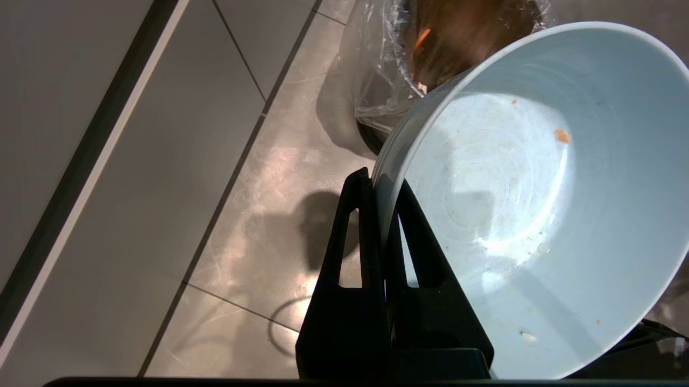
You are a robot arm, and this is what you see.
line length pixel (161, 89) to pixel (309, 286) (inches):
18.9
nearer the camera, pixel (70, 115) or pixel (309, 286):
pixel (70, 115)
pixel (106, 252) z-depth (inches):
12.5
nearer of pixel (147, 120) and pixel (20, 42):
pixel (20, 42)
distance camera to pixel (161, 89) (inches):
11.6
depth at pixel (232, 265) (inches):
26.7
